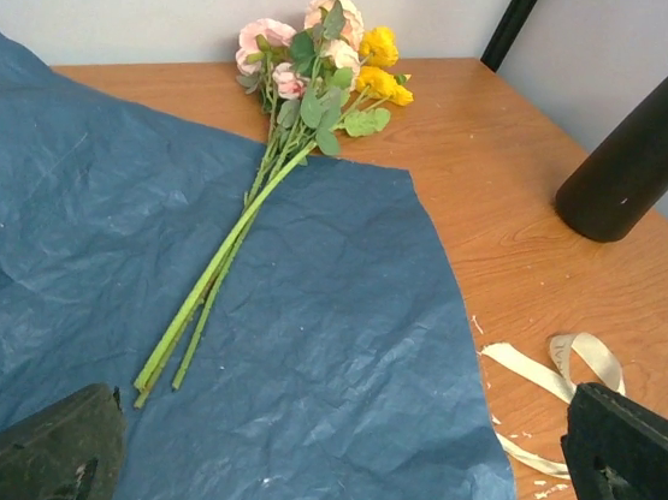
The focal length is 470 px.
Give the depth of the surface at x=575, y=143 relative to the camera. 742 mm
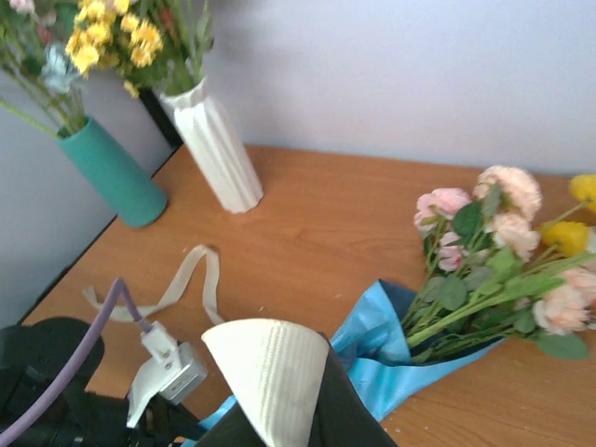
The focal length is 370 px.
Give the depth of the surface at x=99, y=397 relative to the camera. 321 mm
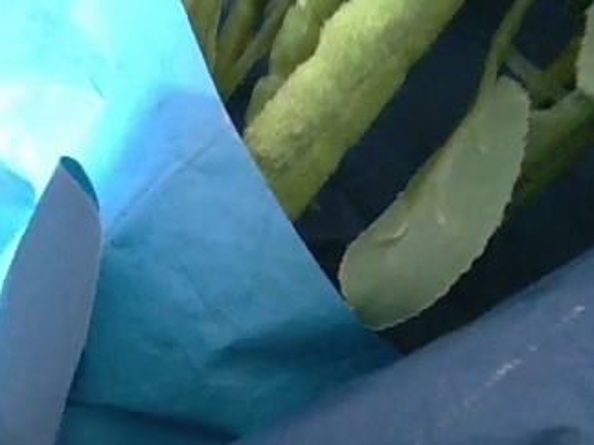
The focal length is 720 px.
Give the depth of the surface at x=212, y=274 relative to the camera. 83 mm
